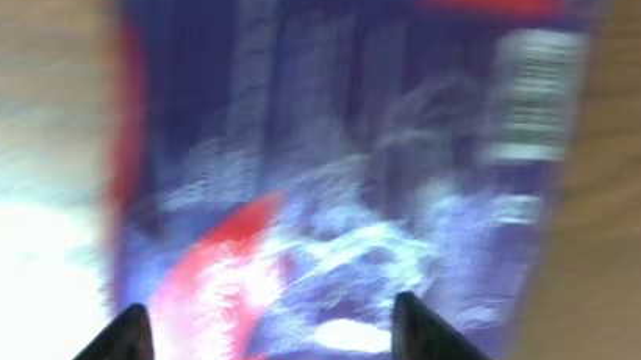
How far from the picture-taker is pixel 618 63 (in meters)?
0.228

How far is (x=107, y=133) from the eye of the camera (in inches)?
5.98

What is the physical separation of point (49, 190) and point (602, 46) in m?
0.221

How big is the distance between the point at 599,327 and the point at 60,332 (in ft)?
0.859

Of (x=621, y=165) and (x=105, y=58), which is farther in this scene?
(x=621, y=165)

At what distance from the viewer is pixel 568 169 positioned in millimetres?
236

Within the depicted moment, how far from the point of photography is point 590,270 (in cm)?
26.6

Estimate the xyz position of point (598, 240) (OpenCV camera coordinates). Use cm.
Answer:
(13.2, 2.8, 26.1)

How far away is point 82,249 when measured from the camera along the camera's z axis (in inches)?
6.33

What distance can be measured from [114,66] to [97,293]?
7.8 cm

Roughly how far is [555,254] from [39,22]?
0.236 metres

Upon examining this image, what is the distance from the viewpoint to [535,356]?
0.272 metres

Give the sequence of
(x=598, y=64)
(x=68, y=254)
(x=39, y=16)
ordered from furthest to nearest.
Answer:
(x=598, y=64), (x=68, y=254), (x=39, y=16)

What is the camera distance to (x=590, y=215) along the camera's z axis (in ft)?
0.827

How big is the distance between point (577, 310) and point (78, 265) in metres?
0.238

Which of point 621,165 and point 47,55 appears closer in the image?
point 47,55

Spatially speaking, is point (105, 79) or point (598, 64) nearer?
point (105, 79)

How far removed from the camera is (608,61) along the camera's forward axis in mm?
225

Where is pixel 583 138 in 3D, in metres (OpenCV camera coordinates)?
(0.114, -0.018, 0.234)

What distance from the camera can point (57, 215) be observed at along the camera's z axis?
0.505 feet

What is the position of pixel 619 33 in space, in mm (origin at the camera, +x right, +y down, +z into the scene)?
(123, -61, 222)

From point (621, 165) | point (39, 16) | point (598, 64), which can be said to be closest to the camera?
point (39, 16)

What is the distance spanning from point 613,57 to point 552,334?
13.6 centimetres
